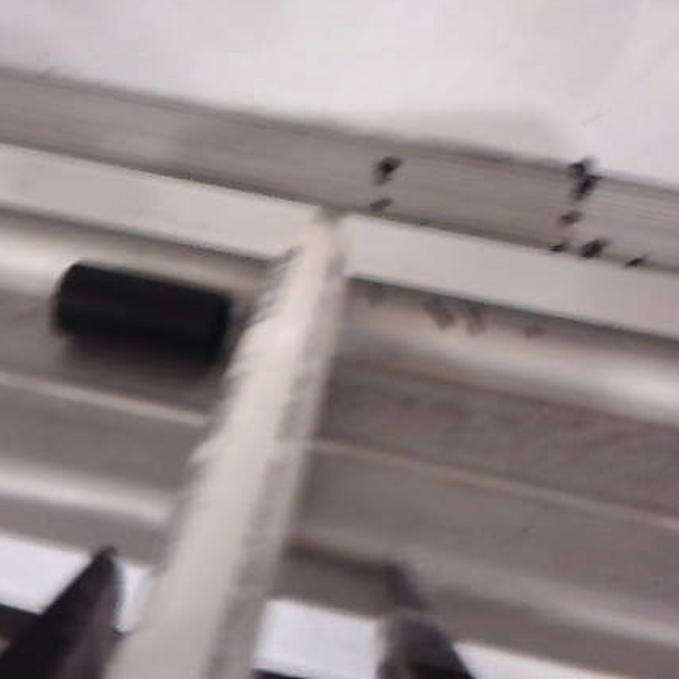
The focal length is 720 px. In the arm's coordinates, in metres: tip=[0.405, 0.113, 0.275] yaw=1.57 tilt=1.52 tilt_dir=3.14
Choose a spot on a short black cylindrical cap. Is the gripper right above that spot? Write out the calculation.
Short black cylindrical cap: pixel (142, 310)
Going straight down, the gripper lands at: (246, 575)
Offset right in the image ≈ -0.025 m
Offset up in the image ≈ 0.054 m
Image right, in the arm's axes = (cos(yaw), sin(yaw)) = (cos(1.57), sin(1.57)) = (0.001, 1.000)
Image up, in the arm's axes = (-sin(yaw), cos(yaw)) = (-1.000, 0.001)
Move = offset right * image right + offset up * image up = -0.025 * (0.001, 1.000) + 0.054 * (-1.000, 0.001) = (-0.054, -0.025) m
Target = tip + move = (0.405, 0.113) + (-0.054, -0.025) = (0.351, 0.088) m
Length of the move = sqrt((-0.054)^2 + (-0.025)^2) = 0.060 m
Lined up (within 0.02 m)? 0.060 >= 0.02, so no
